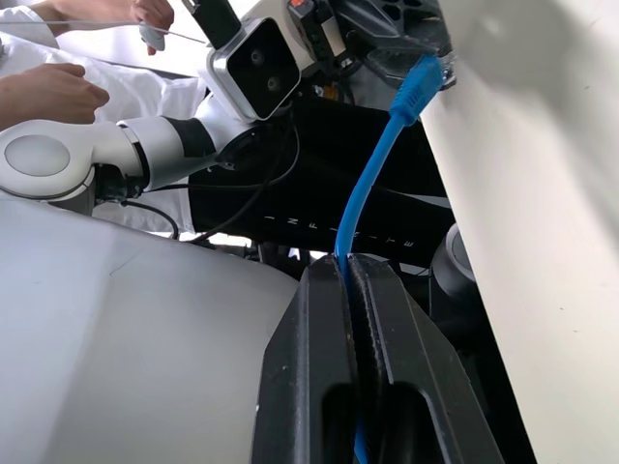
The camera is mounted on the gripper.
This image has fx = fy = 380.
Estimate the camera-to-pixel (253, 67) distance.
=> It's 206 millimetres away.
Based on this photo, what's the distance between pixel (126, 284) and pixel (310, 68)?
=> Around 168 millimetres, point to point.
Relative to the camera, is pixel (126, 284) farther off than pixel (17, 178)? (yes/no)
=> no
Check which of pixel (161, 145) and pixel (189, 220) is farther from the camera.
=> Pixel (189, 220) is further away.
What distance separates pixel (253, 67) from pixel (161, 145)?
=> Straight line: 136 millimetres.
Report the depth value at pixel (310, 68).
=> Maybe 233 millimetres.
